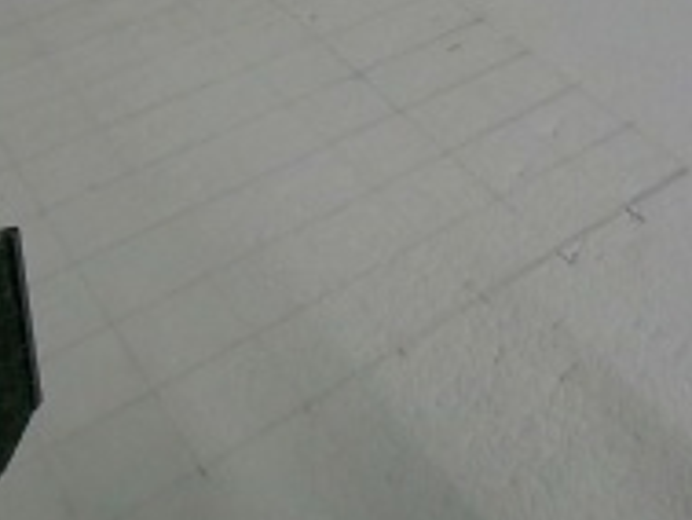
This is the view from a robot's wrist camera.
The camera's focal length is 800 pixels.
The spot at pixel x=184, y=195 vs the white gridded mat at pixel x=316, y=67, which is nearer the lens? spot at pixel x=184, y=195
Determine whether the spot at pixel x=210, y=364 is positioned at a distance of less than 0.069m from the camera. No.
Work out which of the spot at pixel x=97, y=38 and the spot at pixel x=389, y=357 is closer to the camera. spot at pixel x=389, y=357
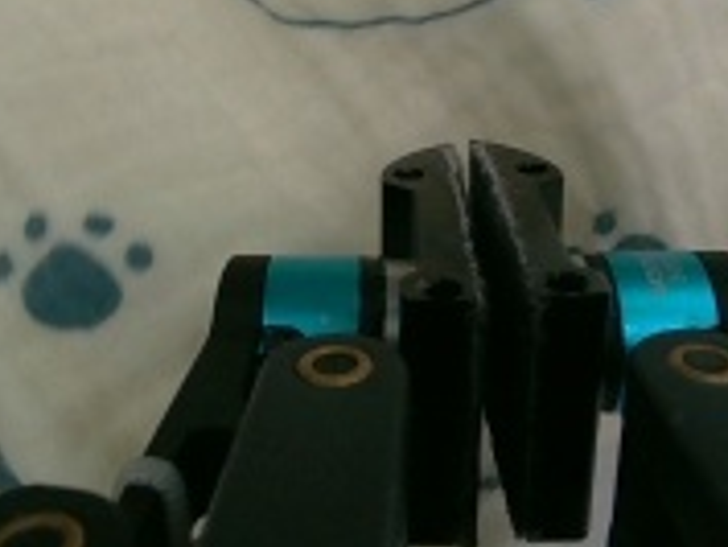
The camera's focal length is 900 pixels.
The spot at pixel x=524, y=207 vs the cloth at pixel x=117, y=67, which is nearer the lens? spot at pixel x=524, y=207
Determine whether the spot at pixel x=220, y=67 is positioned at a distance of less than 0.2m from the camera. Yes.
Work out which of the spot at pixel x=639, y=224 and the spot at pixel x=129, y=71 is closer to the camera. spot at pixel x=639, y=224
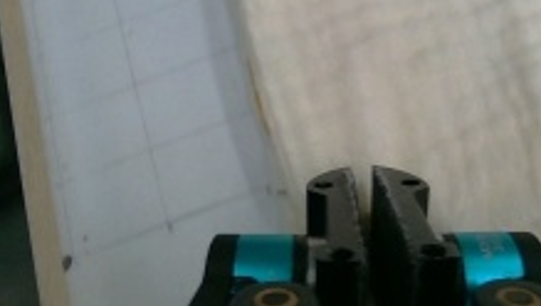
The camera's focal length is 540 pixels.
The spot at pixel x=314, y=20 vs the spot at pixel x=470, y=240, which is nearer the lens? spot at pixel x=470, y=240
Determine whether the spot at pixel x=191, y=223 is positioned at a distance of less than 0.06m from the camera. No.
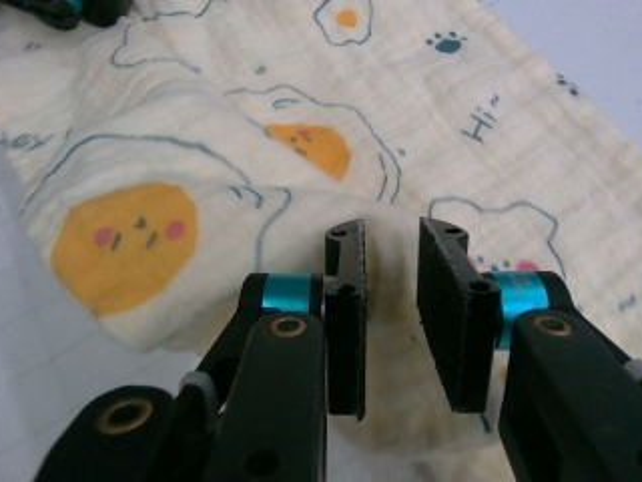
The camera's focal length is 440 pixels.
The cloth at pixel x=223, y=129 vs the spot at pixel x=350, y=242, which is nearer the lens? spot at pixel x=350, y=242
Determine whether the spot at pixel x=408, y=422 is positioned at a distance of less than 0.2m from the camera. Yes.
